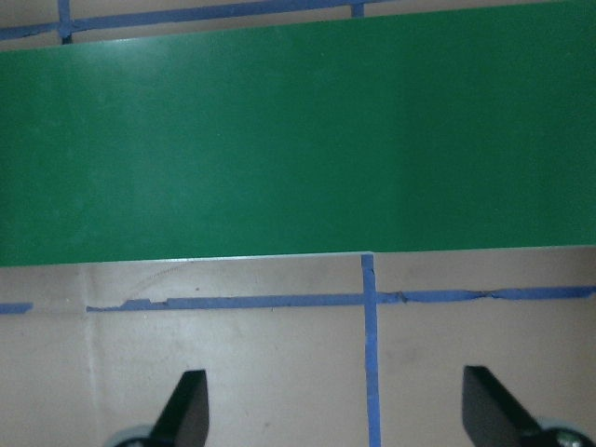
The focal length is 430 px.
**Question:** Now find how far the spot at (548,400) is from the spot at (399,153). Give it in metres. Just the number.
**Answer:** 0.252

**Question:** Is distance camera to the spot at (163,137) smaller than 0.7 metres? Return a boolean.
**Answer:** True

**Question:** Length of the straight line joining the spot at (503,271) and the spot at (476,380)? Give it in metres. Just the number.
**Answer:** 0.242

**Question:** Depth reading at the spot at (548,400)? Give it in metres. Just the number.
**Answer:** 0.358

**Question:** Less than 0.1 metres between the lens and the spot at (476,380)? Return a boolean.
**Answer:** False

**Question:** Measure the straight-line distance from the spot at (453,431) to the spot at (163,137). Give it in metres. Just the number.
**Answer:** 0.335

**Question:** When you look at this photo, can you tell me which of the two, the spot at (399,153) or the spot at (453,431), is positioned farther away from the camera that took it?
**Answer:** spot at (453,431)

